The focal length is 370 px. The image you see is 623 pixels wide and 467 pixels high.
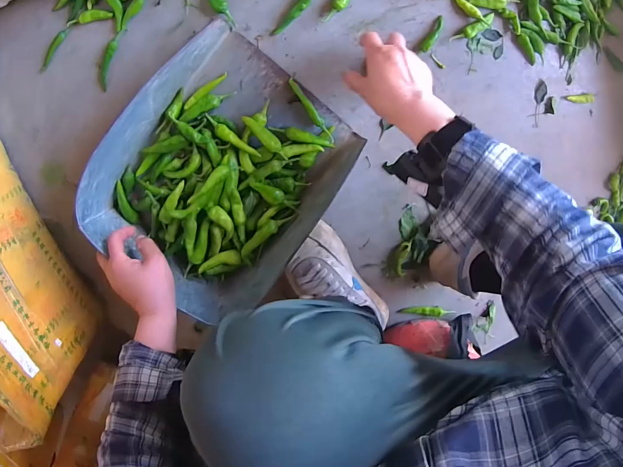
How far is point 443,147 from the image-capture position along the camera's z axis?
0.316 m

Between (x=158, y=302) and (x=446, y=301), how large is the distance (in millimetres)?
483

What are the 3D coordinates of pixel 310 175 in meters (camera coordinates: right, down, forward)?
(-0.002, -0.083, 0.529)

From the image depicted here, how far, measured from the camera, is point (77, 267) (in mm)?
538

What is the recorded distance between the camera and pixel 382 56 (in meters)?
0.361

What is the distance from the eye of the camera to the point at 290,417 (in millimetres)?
157

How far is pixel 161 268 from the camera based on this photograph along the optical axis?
400 millimetres

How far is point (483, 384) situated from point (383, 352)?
142mm

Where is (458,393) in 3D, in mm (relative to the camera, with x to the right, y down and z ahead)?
(124, 144, 284)

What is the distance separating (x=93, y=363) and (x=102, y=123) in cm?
43.7

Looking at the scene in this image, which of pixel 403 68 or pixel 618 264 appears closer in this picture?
pixel 618 264

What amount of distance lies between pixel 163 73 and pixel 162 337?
11.95 inches

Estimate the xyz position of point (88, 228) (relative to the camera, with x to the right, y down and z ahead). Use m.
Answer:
(-0.288, -0.001, 0.412)

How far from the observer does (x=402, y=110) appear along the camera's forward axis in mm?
343

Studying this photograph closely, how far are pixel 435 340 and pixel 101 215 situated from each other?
1.815ft

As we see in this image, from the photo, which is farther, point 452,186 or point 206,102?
point 206,102

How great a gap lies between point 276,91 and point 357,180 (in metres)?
0.176

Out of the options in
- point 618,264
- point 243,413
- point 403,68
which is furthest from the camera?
point 403,68

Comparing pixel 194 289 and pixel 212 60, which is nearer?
pixel 212 60

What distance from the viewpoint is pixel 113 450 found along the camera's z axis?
11.04 inches

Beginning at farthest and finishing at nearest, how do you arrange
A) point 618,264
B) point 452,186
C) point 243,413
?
point 452,186
point 618,264
point 243,413

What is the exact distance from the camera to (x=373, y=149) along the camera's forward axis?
1.689 ft

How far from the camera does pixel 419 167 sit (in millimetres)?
364
